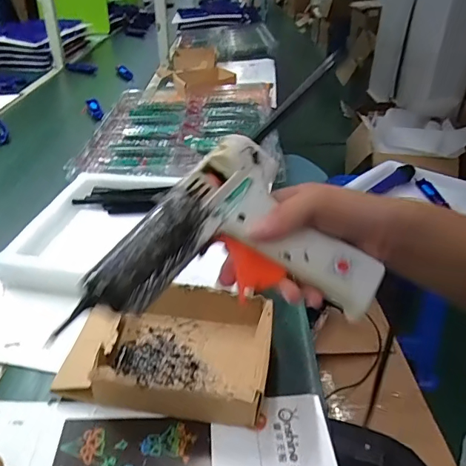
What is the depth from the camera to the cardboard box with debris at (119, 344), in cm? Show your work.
Edges: (74, 341), (269, 369)
Actual size across the line of sight ≈ 21.8 cm
Size in the image = √((269 - 74)² + (369 - 341)²) = 197 px
Focal length ≈ 440 px
Distance = focal length · actual size / size in the image = 440 · 21.8 / 197 = 48.7 cm
